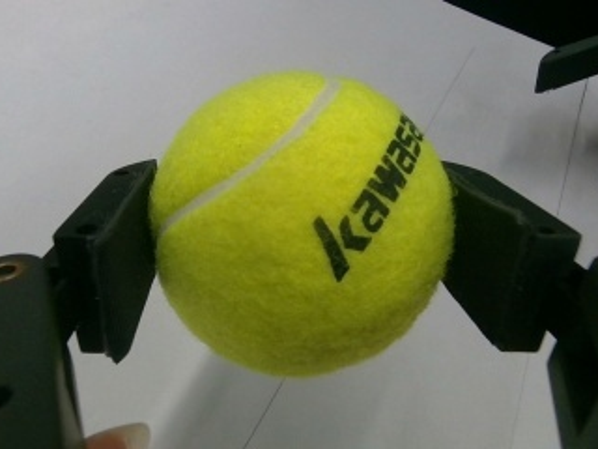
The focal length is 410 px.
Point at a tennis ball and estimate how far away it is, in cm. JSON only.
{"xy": [301, 204], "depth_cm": 7.4}
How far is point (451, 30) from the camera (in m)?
0.357
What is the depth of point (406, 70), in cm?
31.0
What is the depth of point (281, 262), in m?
0.075
